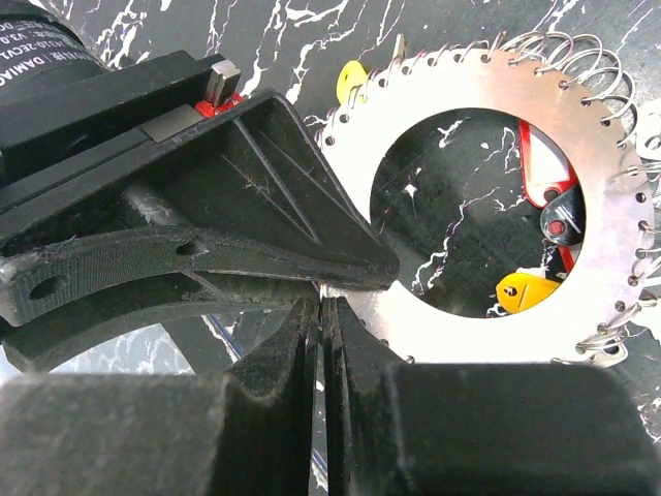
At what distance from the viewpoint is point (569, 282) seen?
0.164 m

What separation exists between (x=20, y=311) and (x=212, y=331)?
23.6cm

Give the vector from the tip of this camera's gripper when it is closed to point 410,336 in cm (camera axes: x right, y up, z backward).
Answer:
(4.1, -1.8, -1.8)

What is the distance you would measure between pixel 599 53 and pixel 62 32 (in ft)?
0.662

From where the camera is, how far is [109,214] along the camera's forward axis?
9.8 centimetres

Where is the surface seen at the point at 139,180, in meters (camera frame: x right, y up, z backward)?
(-0.048, 0.018, -0.101)

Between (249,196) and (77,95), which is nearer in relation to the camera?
(77,95)

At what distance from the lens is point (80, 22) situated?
1.168 ft

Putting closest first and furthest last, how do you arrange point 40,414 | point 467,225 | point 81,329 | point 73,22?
point 40,414
point 81,329
point 467,225
point 73,22

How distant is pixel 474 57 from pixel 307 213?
0.103 m

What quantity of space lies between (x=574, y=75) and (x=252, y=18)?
0.628ft

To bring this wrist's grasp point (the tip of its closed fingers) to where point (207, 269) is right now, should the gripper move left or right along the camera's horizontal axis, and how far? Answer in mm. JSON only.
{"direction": "left", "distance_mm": 28}

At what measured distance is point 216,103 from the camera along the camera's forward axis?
0.137 m

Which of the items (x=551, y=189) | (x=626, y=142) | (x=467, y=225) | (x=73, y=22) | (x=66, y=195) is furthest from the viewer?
(x=73, y=22)

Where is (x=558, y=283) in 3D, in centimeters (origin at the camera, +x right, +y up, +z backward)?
(10.5, -1.5, -18.6)

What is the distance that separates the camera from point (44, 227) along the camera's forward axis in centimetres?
8.1

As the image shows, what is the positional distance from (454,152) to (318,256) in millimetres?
110

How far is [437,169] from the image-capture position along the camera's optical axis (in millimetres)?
210

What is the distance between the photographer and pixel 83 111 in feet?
0.319

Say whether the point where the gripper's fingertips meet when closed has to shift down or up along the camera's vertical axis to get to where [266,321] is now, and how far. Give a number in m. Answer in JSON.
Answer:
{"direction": "down", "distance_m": 0.033}

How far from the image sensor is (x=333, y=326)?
0.390 ft

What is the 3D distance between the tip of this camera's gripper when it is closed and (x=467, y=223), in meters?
0.100

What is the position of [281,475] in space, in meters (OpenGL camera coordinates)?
(-0.007, -0.032, -0.058)

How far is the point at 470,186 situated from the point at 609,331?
0.088 metres

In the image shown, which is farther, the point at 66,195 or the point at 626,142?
the point at 626,142

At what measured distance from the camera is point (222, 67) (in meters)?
0.132
